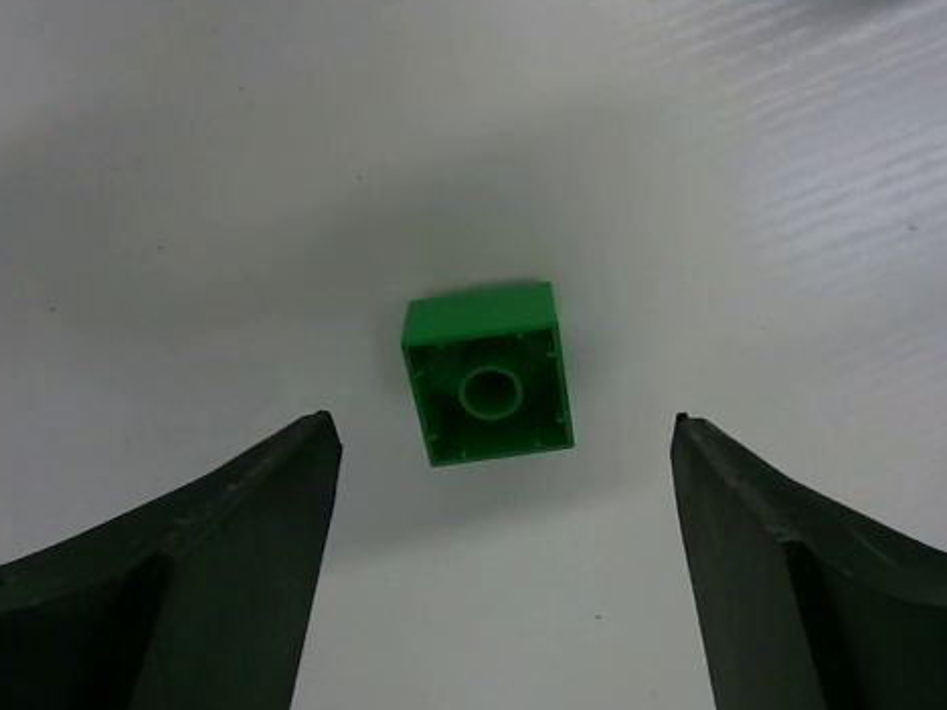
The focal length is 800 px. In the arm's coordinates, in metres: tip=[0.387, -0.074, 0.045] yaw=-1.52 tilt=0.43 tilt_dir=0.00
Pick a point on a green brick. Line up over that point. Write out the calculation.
Green brick: pixel (482, 348)
Going straight down, the gripper lands at: (502, 382)
Gap right in the image ≈ -0.005 m
Gap up in the image ≈ 0.006 m
Image right, in the arm's axes = (cos(yaw), sin(yaw)) = (cos(-1.52), sin(-1.52)) = (0.051, -0.999)
Image up, in the arm's axes = (-sin(yaw), cos(yaw)) = (0.999, 0.051)
Move = gap right × image right + gap up × image up = -0.005 × (0.051, -0.999) + 0.006 × (0.999, 0.051) = (0.006, 0.005) m
Goal = tip + move = (0.387, -0.074) + (0.006, 0.005) = (0.393, -0.069) m
Distance to move = √(0.006² + 0.005²) = 0.008 m
Already lined up (within 0.02 m)? 0.008 < 0.02, so yes
